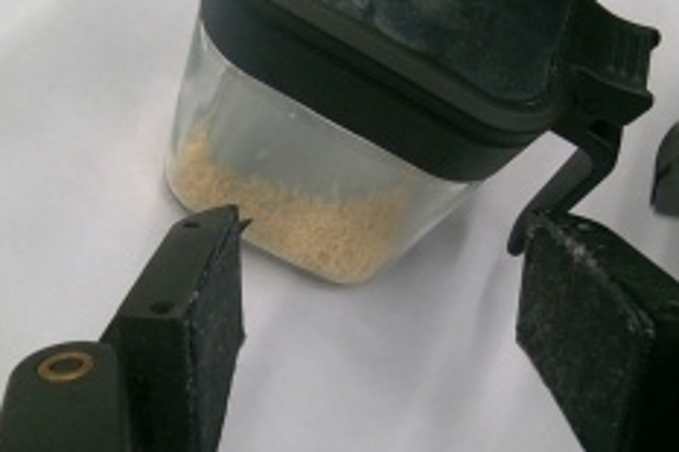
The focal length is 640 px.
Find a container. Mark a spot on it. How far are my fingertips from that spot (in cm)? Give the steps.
Where the fingertips would meet: at (376, 259), depth ~ 11.2 cm
Container: at (409, 39), depth ~ 11.8 cm
Forward = object depth - fingertip depth = 11.8 - 11.2 = 0.6 cm
Right of the fingertips ~ 0.7 cm
Down from the fingertips ~ -4.1 cm
Total distance = sqrt(forward**2 + right**2 + down**2) = sqrt(0.6**2 + 0.7**2 + (-4.1)**2) = 4.2 cm
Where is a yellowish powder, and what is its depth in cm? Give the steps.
Position in the image: (330, 234)
Edge pixels: (171, 179), (398, 242)
Apparent size = sqrt((398 - 171)**2 + (242 - 179)**2) = 236 px
Actual size ~ 6.3 cm
Distance from the camera = focal length * actual size / apparent size = 640 * 6.3 / 236 = 17.1 cm
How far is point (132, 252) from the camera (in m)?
0.17
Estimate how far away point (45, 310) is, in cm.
15.9
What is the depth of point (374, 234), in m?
0.16
